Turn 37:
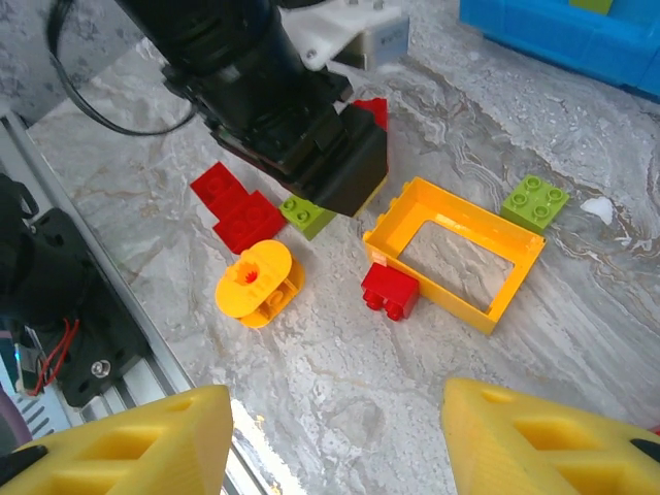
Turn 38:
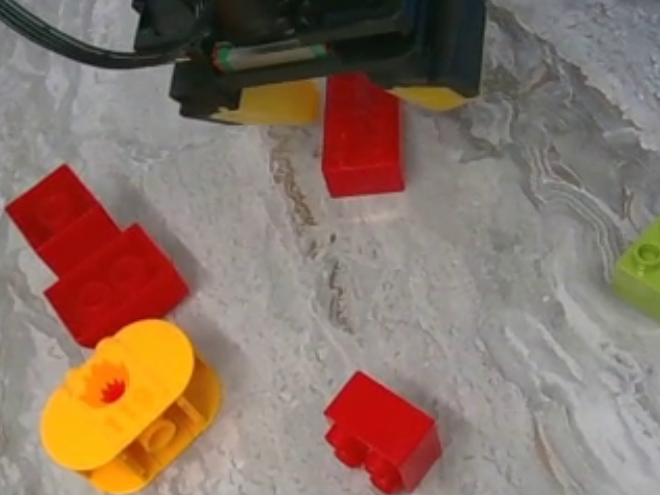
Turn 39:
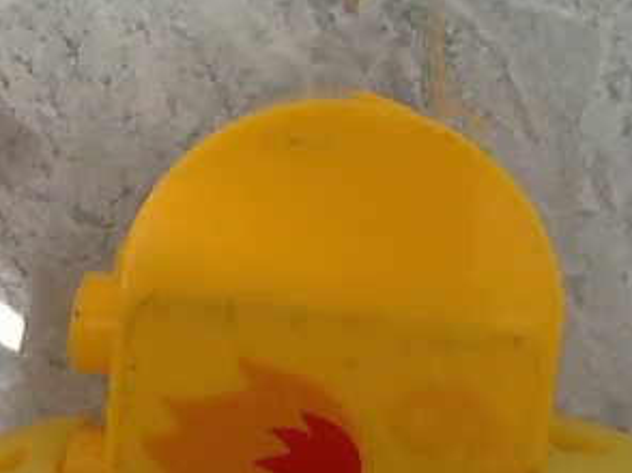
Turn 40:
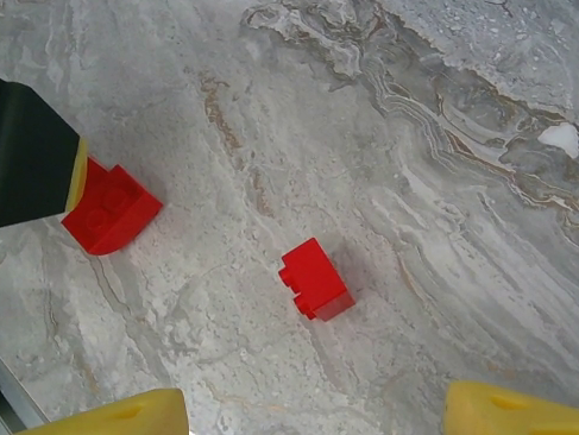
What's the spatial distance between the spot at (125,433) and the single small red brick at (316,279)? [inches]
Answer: ~5.9 inches.
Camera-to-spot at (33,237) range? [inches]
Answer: ~12.2 inches.
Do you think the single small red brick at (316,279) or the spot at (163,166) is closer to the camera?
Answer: The single small red brick at (316,279).
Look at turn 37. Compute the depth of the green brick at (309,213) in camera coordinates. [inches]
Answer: ~12.2 inches.
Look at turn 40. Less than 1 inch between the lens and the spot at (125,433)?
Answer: No.
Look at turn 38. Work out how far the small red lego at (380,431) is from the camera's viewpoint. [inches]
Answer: ~10.1 inches.
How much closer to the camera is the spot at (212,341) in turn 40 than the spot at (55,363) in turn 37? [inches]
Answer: 2.4 inches.
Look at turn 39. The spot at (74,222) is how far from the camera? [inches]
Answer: ~4.1 inches.
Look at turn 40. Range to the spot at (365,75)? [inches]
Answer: ~11.4 inches.
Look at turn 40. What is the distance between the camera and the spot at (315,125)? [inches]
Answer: ~11.2 inches.
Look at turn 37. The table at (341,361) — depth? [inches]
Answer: ~10.8 inches.
